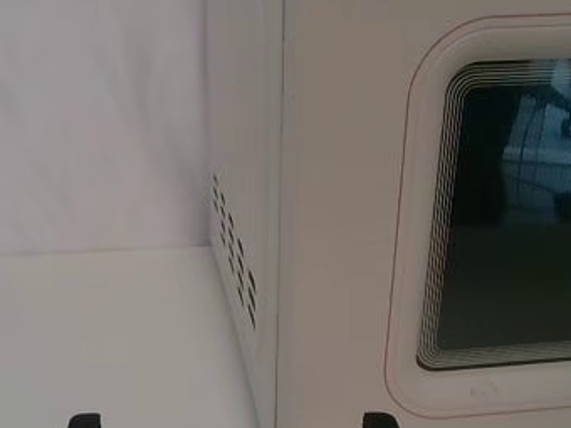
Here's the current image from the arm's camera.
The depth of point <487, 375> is 0.29 m.
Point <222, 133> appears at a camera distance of 0.43 m.
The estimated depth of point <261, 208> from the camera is 0.29 m.
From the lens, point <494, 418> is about 0.30 m away.
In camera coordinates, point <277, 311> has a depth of 0.26 m.
